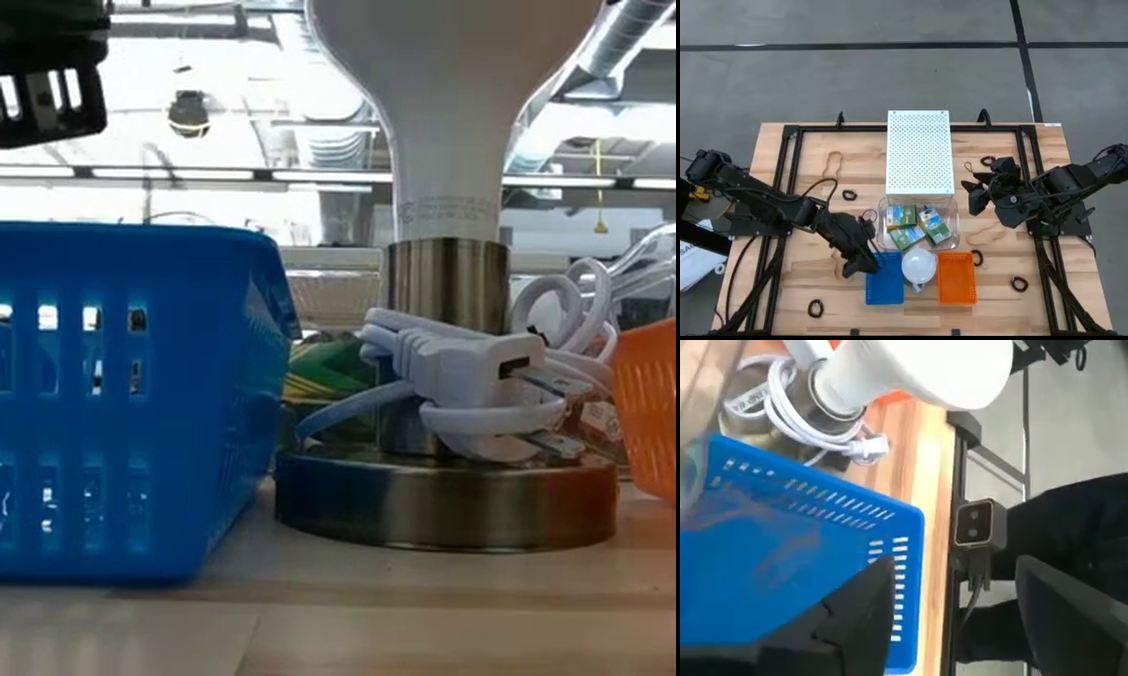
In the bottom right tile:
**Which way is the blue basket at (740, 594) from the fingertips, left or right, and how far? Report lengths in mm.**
Maybe 128 mm left.

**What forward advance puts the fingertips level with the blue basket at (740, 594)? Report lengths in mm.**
Close to 92 mm.

